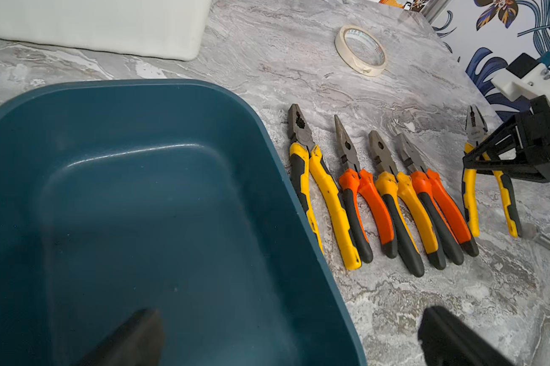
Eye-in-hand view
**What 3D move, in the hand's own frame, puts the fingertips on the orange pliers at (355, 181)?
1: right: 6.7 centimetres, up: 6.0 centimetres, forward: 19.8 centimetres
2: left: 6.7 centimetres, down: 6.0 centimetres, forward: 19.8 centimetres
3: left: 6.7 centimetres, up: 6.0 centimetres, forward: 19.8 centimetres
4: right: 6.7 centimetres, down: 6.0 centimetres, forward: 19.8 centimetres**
4

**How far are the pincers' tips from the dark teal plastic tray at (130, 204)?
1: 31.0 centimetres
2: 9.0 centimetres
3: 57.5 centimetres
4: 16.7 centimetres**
4

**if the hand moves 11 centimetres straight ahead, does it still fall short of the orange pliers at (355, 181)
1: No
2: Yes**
2

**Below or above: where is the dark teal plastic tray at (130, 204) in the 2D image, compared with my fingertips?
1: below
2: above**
2

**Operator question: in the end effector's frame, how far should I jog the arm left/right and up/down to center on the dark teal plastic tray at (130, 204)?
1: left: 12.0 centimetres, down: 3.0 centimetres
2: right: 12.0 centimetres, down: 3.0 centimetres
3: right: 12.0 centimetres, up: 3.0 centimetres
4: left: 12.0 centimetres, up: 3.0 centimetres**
1

